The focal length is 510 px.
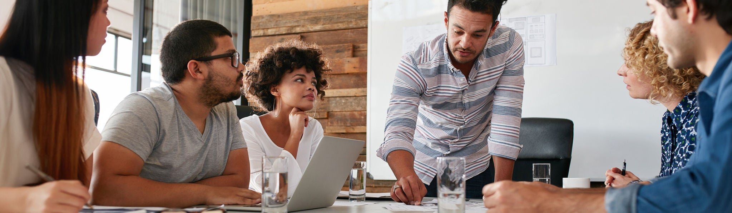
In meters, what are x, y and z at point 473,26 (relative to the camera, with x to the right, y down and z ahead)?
(0.37, -0.28, 1.75)

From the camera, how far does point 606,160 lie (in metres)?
2.92

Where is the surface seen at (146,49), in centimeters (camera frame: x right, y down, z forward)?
(-155, -41, 358)

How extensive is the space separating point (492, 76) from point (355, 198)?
2.51 ft

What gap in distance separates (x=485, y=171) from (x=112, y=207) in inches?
56.8

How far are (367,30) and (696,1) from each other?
10.1 ft

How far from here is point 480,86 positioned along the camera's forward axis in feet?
6.45

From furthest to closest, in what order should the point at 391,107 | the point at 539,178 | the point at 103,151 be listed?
1. the point at 391,107
2. the point at 539,178
3. the point at 103,151

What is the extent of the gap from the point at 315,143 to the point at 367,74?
53.4 inches

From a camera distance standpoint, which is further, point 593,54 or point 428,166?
point 593,54

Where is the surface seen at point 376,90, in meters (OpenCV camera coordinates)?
(0.08, -0.12, 3.60)

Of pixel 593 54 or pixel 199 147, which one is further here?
pixel 593 54

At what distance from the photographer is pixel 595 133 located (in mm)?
2975

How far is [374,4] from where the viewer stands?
3684mm

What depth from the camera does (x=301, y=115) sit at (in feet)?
7.51

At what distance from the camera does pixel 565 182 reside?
1.80 metres

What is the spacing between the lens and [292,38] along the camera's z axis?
4027mm

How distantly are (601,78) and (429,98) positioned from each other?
4.98ft

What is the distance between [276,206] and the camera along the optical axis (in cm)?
101

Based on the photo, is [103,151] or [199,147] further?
[199,147]

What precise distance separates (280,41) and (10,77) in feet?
10.2

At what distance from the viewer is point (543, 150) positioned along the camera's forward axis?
8.39ft

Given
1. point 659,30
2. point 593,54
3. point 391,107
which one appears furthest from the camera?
point 593,54
